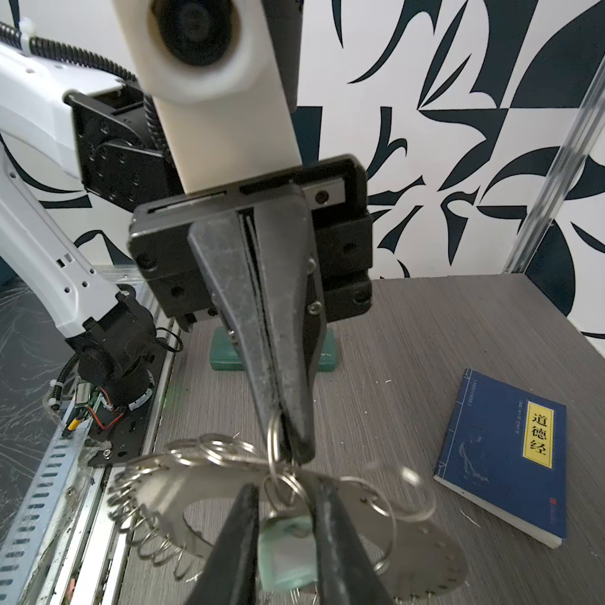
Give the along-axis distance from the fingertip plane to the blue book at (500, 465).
22.1 centimeters
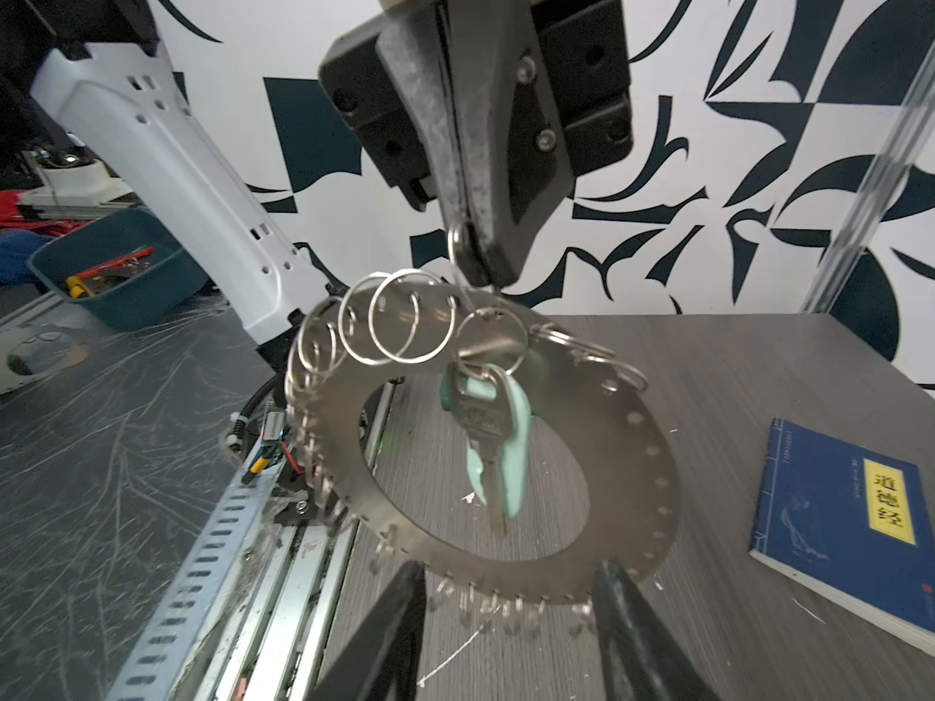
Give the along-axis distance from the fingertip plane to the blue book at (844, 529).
18.4 centimeters
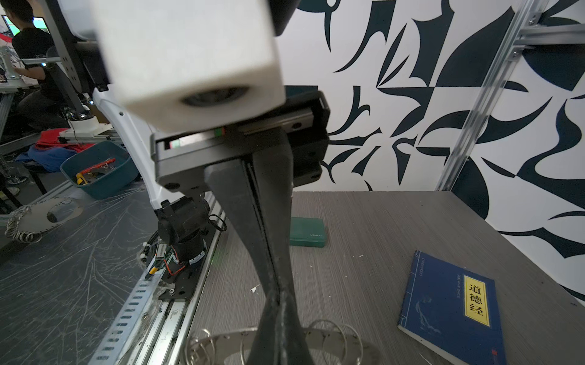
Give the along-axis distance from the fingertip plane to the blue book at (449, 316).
14.9 centimeters
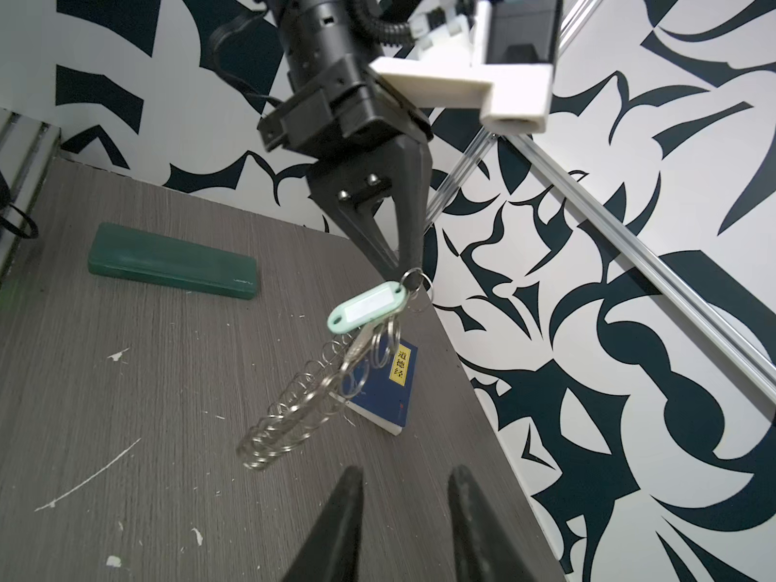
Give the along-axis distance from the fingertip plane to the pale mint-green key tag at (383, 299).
10.1 centimeters
